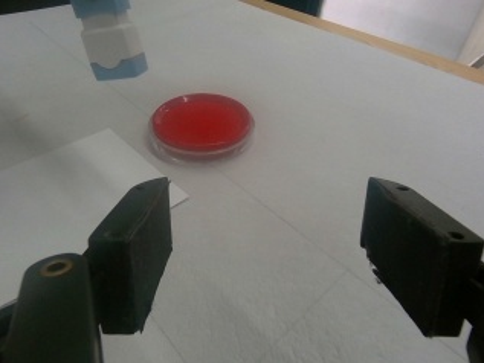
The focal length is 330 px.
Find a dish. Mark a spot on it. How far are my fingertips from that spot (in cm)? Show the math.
Where the fingertips would meet: pixel (263, 201), depth ≈ 11.2 cm
Dish: pixel (202, 124), depth ≈ 25.2 cm
Ahead = object depth − fingertip depth = 25.2 − 11.2 = 14.0 cm
Right of the fingertips ≈ -3.6 cm
Down from the fingertips ≈ -5.1 cm
Distance = √(ahead² + right² + down²) = √(14.0² + (-3.6)² + (-5.1)²) = 15.3 cm
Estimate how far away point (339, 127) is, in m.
0.277
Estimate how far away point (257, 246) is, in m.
0.187
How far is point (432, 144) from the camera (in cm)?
26.4
